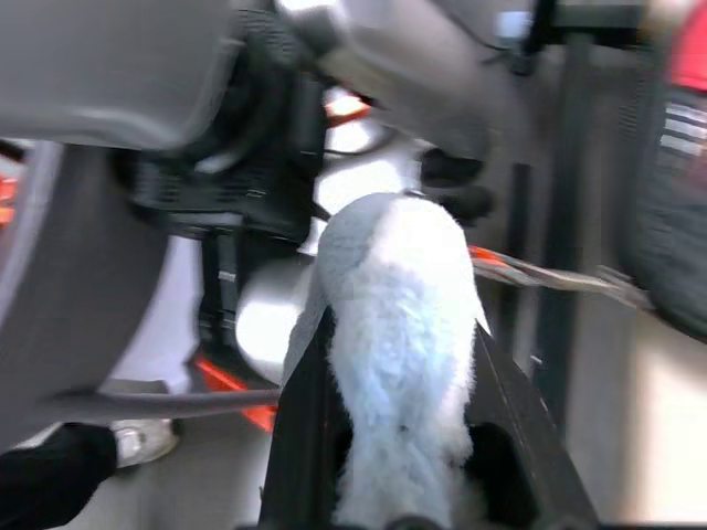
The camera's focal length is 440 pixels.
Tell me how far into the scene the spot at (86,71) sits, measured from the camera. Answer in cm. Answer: about 13cm
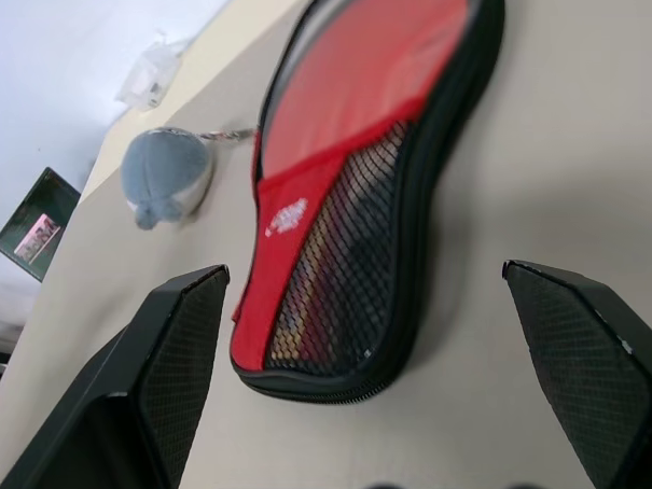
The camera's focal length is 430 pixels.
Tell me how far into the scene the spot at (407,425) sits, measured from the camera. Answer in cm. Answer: about 16cm
